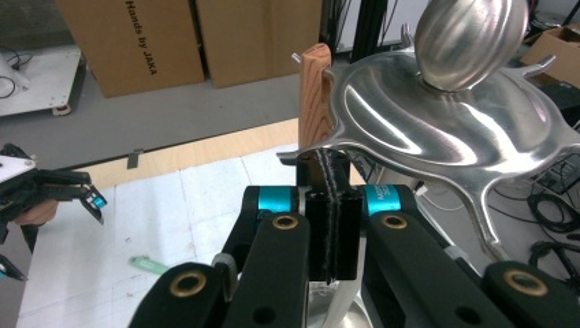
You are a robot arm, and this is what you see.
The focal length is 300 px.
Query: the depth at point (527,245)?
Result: 1.206 m.
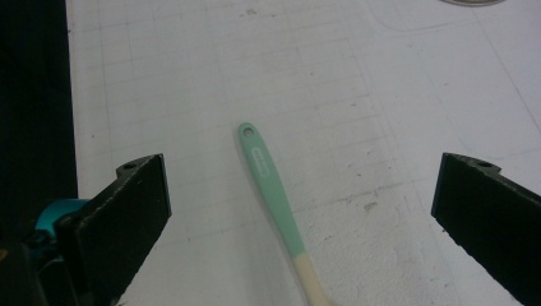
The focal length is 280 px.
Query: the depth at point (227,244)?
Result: 0.193 m.
